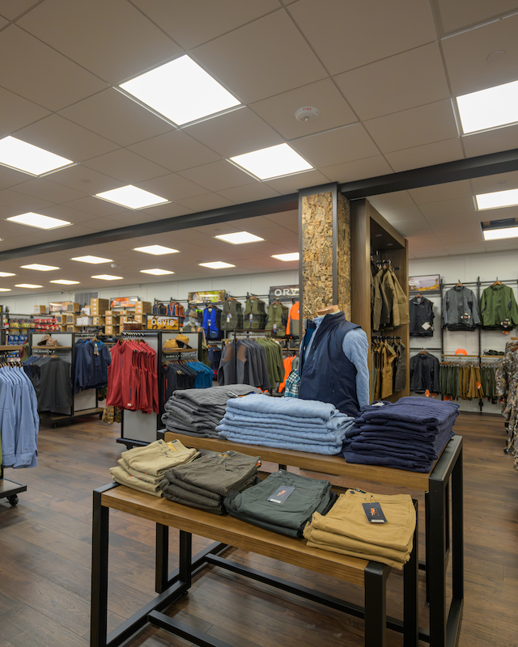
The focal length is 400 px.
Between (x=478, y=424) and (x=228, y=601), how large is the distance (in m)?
6.15

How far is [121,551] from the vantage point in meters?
2.68

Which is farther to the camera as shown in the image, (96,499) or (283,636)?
(283,636)

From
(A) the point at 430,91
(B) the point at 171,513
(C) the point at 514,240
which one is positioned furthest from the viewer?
(C) the point at 514,240

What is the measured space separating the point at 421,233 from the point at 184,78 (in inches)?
194

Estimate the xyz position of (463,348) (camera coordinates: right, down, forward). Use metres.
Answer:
(4.15, 0.50, 8.11)

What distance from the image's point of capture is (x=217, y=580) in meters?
2.35

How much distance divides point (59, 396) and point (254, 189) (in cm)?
451

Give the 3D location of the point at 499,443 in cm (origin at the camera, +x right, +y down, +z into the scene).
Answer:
(337, 168, 560)

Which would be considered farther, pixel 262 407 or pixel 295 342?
pixel 295 342

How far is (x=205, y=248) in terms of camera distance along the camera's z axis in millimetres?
7508

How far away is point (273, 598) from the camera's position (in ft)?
7.22

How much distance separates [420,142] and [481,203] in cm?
212

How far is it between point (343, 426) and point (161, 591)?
1.45 m

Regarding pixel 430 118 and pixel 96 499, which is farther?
pixel 430 118

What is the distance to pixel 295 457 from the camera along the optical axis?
1.61 metres

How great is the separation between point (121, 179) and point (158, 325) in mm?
2280

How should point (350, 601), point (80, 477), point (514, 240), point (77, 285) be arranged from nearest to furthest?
point (350, 601)
point (80, 477)
point (514, 240)
point (77, 285)

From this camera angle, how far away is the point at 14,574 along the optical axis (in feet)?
7.94

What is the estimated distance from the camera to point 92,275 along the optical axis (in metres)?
10.9

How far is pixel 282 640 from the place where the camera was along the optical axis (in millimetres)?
1881

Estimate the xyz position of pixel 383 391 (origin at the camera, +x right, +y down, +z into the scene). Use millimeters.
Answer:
(1833, 997, 5898)

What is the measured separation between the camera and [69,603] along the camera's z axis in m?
2.15
